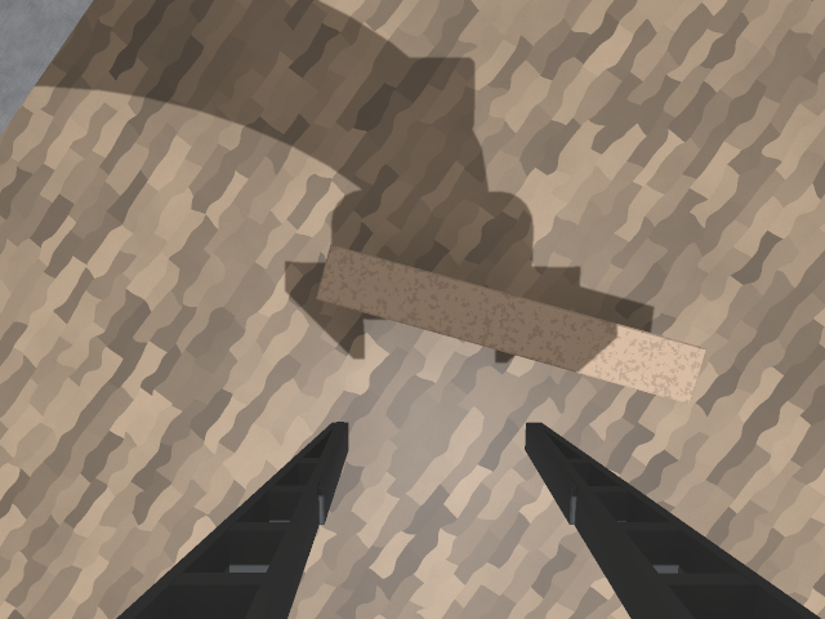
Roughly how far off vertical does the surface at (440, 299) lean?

90°

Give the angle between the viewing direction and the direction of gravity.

3°

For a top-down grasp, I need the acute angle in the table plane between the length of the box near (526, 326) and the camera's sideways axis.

16°

